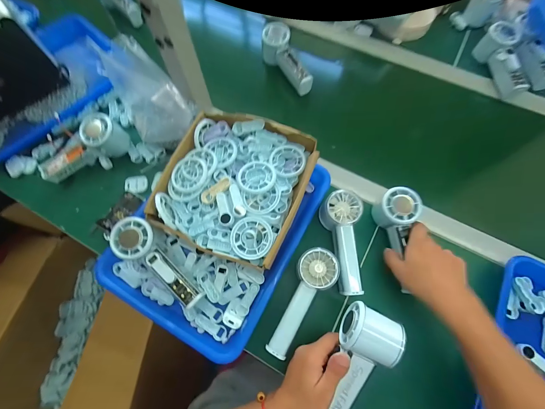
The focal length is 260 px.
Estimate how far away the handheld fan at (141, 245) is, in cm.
36.9
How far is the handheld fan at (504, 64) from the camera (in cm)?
51.4
